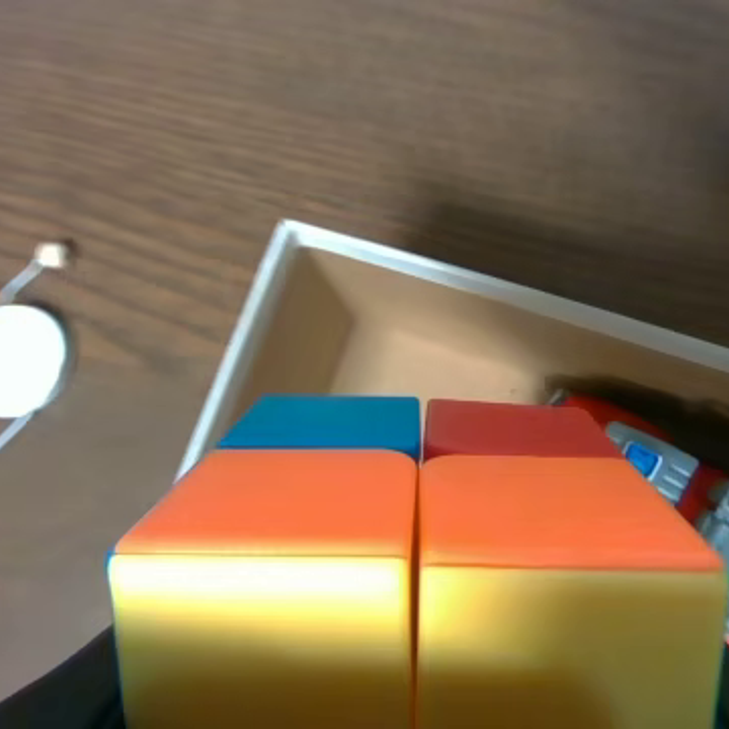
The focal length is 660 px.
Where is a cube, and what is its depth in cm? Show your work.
Location: (570, 630)
Endpoints: (420, 592), (725, 592)
Size in the image = 725 - 420 = 305 px
Physical size ~ 2.6 cm
Depth = focal length * physical size / size in the image = 660 * 2.6 / 305 = 5.6 cm
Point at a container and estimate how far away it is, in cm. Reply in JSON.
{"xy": [418, 351], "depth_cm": 27.7}
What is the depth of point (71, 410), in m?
0.289
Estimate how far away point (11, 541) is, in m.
0.281
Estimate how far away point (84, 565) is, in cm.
27.6
